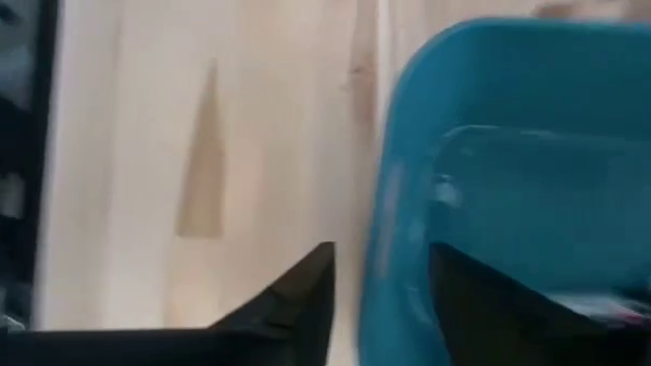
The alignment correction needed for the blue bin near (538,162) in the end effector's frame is 87 mm to the right and 8 mm up.
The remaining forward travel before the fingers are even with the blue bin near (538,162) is 83 mm.
